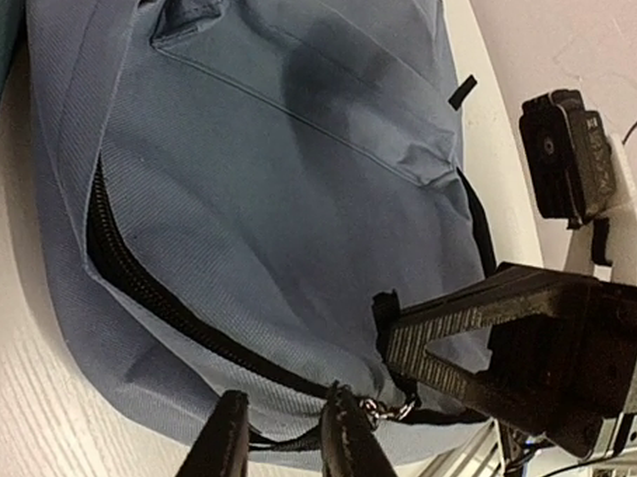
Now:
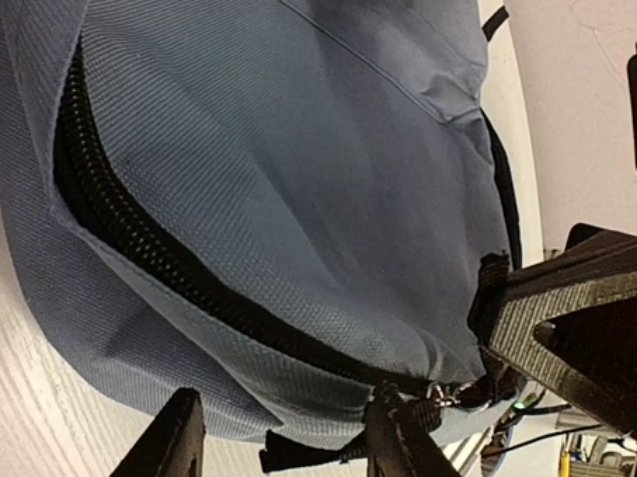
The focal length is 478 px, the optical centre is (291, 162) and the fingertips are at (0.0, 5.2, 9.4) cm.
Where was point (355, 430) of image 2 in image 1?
[303, 429]
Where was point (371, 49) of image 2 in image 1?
[345, 130]
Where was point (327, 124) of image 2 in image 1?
[303, 197]
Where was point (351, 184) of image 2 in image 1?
[325, 246]
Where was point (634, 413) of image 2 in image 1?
[542, 417]
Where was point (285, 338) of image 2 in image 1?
[251, 362]
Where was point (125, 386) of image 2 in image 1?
[142, 407]
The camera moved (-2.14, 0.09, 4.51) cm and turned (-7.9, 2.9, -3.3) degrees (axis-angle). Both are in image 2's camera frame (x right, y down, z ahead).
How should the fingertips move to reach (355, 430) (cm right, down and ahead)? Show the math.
Match in image 1: (303, 429)
Lens distortion: too large to triangulate
Depth by eye ≈ 10.0 cm
Right of the camera ≈ 1.5 cm
Down from the camera ≈ 6.3 cm
From the fingertips = (right, down, depth) - fingertips = (1.5, 6.3, 10.0) - (0.0, 5.2, 9.4) = (1.5, 1.1, 0.6) cm
Between the fingers? maybe
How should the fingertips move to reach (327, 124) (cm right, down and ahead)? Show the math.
Match in image 1: (303, 197)
Lens distortion: small
Without the rotation = (303, 197) rotated by (7.9, -2.9, 3.3) degrees = (279, 131)
Parallax in x = 279 - 327 = -48 px
Pixels from centre = 279 - 291 = -12 px
Depth = (focal length · move right - pixels from centre · move ahead) / parallax = (478 · (-2.14) - (-12) · 4.51) / (-48) = (-1022.92 - (-54.12)) / (-48) = -968.8 / (-48) = 20.2 cm
Right of the camera = (x - centre x) · depth / focal length = (327 - 291) · 20.2 / 478 = 1.5 cm
Down from the camera = (y - centre y) · depth / focal length = (124 - 162) · 20.2 / 478 = -1.6 cm
From the fingertips = (right, down, depth) - fingertips = (1.5, -1.6, 20.2) - (0.0, 5.2, 9.4) = (1.5, -6.8, 10.8) cm
Between the fingers? no
